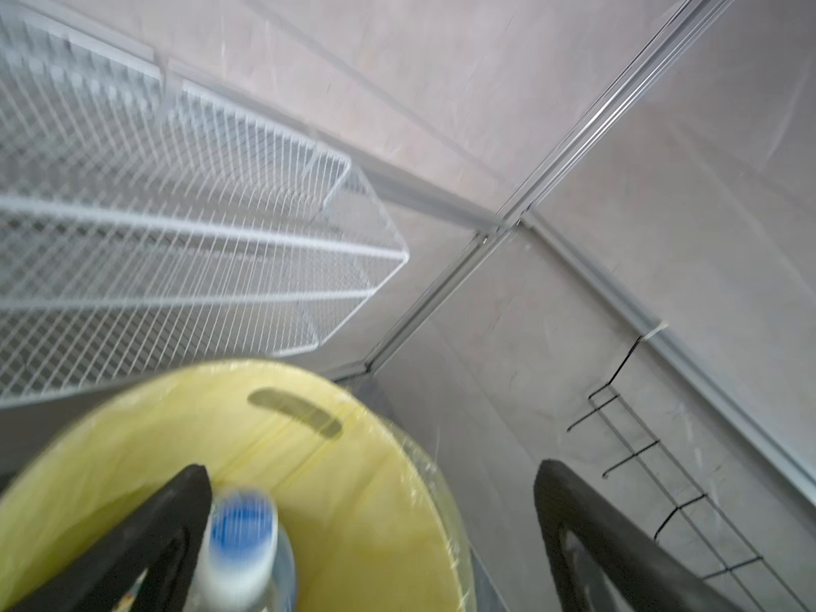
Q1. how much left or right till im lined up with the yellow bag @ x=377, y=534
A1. Right: 0.004 meters

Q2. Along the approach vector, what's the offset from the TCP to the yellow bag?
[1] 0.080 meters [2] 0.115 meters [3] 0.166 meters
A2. 2

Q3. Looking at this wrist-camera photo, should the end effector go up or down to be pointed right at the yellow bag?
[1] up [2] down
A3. 2

